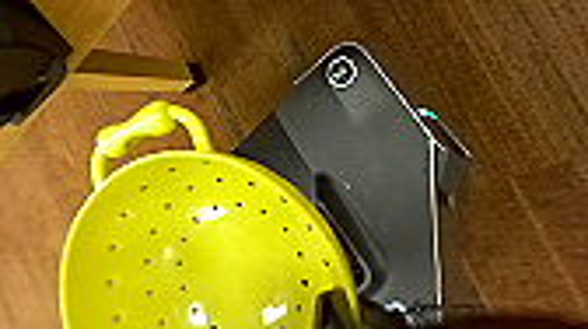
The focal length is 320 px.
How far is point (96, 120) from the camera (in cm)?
157.9
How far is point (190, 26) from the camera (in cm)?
111.2
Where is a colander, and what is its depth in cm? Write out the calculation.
Location: (204, 250)
Opposite edges: (78, 215), (320, 215)
Size in the image = 320 - 78 = 242 px
Actual size ≈ 11.3 cm
Distance from the camera = focal length × actual size / size in the image = 320 × 11.3 / 242 = 14.9 cm
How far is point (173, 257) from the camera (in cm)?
16.4
